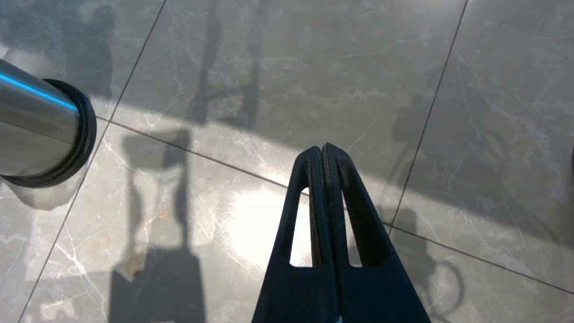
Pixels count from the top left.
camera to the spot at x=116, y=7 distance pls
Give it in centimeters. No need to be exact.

around 74 cm

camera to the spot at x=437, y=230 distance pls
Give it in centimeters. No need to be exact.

around 60 cm

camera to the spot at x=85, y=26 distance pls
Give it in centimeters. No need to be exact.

around 74 cm

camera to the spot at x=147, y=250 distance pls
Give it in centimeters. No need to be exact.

around 65 cm

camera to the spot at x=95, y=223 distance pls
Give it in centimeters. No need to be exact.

around 67 cm

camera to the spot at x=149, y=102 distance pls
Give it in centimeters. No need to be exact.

around 70 cm

